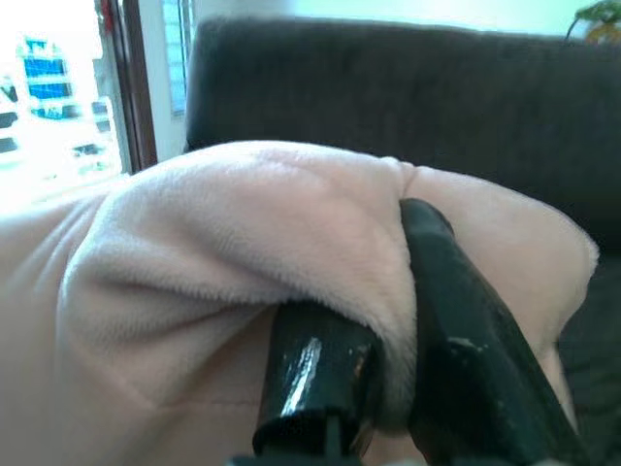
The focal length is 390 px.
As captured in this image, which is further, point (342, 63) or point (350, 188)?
point (342, 63)

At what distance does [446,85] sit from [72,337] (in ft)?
1.448

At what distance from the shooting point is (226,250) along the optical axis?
2.36 inches

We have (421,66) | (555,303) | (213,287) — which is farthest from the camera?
(421,66)

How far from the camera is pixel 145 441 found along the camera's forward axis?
7.3 centimetres

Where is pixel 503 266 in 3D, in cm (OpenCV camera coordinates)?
(4.2, 0.9, 8.3)

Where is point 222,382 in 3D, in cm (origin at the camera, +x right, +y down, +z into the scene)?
(-1.6, 2.9, 7.1)

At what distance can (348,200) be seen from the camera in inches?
2.58

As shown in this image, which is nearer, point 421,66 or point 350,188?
point 350,188

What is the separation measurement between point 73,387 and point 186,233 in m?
0.040

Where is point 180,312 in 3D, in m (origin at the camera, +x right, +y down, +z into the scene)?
(-0.021, 0.014, 0.065)

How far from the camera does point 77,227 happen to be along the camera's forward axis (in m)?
0.096

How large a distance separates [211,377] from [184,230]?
2.8 cm

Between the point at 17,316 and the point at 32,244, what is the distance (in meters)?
0.024

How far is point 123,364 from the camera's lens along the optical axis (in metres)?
0.068

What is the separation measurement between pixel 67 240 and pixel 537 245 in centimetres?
11.2

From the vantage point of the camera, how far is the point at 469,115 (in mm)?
422

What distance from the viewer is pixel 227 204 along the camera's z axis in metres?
0.062

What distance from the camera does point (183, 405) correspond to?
0.072 metres

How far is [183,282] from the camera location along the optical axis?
2.42 inches

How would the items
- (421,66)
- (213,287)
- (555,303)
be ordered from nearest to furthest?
(213,287)
(555,303)
(421,66)

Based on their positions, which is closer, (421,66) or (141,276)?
(141,276)
